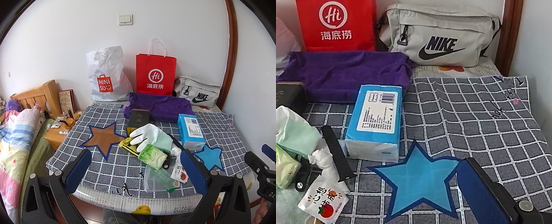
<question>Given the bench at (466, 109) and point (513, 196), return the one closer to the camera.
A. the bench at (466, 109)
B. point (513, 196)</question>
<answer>B</answer>
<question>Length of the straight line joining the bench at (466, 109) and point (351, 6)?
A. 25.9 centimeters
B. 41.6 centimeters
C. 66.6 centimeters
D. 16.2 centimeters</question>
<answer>B</answer>
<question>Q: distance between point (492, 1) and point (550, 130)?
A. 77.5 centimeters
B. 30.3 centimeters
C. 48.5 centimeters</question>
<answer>C</answer>
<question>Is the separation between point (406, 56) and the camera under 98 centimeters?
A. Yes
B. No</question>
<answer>A</answer>
